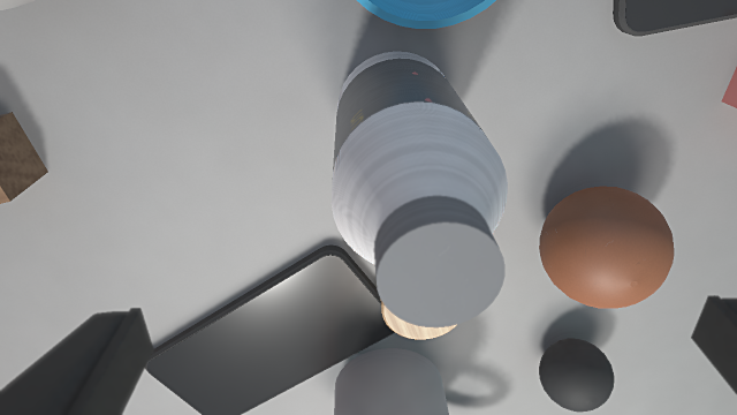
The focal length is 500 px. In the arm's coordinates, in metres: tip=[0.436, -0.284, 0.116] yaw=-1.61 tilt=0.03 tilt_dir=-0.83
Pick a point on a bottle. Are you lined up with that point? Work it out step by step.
Bottle: pixel (418, 190)
Where the gripper would land: (409, 246)
Offset right in the picture ≈ 0.004 m
Offset up in the picture ≈ 0.006 m
Picture right, in the arm's axes = (cos(yaw), sin(yaw)) = (cos(-1.61), sin(-1.61)) = (-0.039, -0.999)
Picture up, in the arm's axes = (-sin(yaw), cos(yaw)) = (0.999, -0.039)
Move = offset right * picture right + offset up * picture up = 0.004 * (-0.039, -0.999) + 0.006 * (0.999, -0.039) = (0.006, -0.004) m
Target = tip + move = (0.436, -0.284) + (0.006, -0.004) = (0.442, -0.288) m
Distance to move = sqrt(0.006^2 + (-0.004)^2) = 0.007 m
Lined up (within 0.02 m)? 0.007 < 0.02, so yes
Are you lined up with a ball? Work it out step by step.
Ball: pixel (606, 247)
Where the gripper would land: (409, 246)
Offset right in the picture ≈ 0.092 m
Offset up in the picture ≈ -0.053 m
Picture right, in the arm's axes = (cos(yaw), sin(yaw)) = (cos(-1.61), sin(-1.61)) = (-0.039, -0.999)
Picture up, in the arm's axes = (-sin(yaw), cos(yaw)) = (0.999, -0.039)
Move = offset right * picture right + offset up * picture up = 0.092 * (-0.039, -0.999) + (-0.053) * (0.999, -0.039) = (-0.057, -0.090) m
Target = tip + move = (0.436, -0.284) + (-0.057, -0.090) = (0.379, -0.374) m
Distance to move = sqrt((-0.057)^2 + (-0.090)^2) = 0.107 m
Lined up (within 0.02 m)? 0.107 >= 0.02, so no
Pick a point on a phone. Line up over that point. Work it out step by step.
Phone: pixel (273, 336)
Where the gripper would land: (409, 246)
Offset right in the picture ≈ -0.060 m
Offset up in the picture ≈ -0.133 m
Picture right, in the arm's axes = (cos(yaw), sin(yaw)) = (cos(-1.61), sin(-1.61)) = (-0.039, -0.999)
Picture up, in the arm's axes = (-sin(yaw), cos(yaw)) = (0.999, -0.039)
Move = offset right * picture right + offset up * picture up = -0.060 * (-0.039, -0.999) + (-0.133) * (0.999, -0.039) = (-0.131, 0.065) m
Target = tip + move = (0.436, -0.284) + (-0.131, 0.065) = (0.305, -0.219) m
Distance to move = sqrt((-0.131)^2 + 0.065^2) = 0.146 m
Lined up before moving (within 0.02 m)? 0.146 >= 0.02, so no
